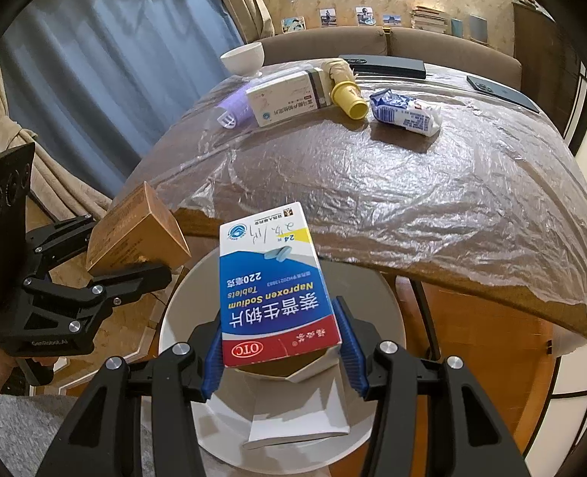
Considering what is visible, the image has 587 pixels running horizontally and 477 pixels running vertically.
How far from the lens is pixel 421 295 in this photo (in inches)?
27.53

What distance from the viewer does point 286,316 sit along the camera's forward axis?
0.086 metres

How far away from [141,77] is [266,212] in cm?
105.3

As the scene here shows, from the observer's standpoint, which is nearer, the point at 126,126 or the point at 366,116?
the point at 366,116

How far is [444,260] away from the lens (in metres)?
0.127

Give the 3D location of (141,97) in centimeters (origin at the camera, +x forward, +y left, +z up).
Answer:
(70.2, 61.9, 59.6)

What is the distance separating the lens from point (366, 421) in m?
0.163

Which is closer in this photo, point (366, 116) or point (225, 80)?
point (366, 116)

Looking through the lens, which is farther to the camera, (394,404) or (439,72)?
(439,72)

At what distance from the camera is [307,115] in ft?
0.811

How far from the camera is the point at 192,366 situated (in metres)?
0.065

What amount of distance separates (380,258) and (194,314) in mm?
255

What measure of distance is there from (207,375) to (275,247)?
0.062 m

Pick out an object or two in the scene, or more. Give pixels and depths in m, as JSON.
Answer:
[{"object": "blue-and-white pill box", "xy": [275, 284], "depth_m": 0.095}]

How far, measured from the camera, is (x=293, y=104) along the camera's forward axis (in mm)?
240

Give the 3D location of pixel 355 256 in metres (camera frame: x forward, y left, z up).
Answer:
(0.147, -0.039, -0.011)

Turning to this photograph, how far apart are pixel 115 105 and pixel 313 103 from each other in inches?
33.71

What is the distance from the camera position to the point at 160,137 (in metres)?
0.856
